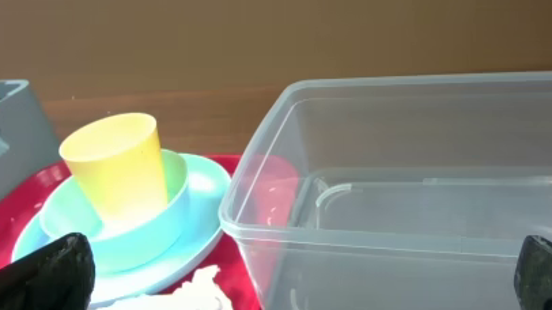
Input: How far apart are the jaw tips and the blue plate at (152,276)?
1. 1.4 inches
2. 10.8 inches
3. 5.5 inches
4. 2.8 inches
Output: 2
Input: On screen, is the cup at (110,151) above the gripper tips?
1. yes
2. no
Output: 1
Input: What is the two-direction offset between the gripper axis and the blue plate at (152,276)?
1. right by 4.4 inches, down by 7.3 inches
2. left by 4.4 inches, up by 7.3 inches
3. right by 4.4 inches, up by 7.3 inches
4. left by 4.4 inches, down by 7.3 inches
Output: 4
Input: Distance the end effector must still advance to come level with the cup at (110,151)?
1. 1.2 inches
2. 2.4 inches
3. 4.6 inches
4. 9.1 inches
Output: 4
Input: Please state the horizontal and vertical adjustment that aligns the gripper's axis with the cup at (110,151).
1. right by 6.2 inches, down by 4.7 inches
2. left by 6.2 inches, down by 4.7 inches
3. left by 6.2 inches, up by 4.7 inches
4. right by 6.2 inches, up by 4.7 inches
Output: 2
